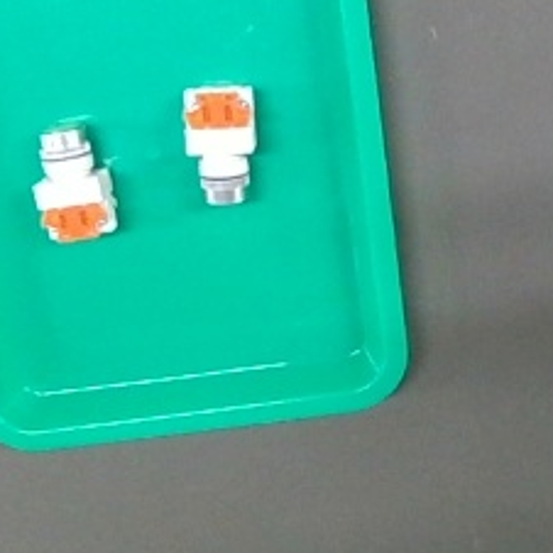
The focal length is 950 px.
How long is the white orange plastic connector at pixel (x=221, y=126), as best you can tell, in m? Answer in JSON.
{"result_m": 0.064}

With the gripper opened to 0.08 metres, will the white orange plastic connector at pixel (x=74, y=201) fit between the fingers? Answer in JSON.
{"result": true}

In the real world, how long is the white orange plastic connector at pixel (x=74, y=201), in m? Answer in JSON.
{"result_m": 0.067}

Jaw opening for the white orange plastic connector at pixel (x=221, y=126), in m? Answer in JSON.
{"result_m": 0.038}

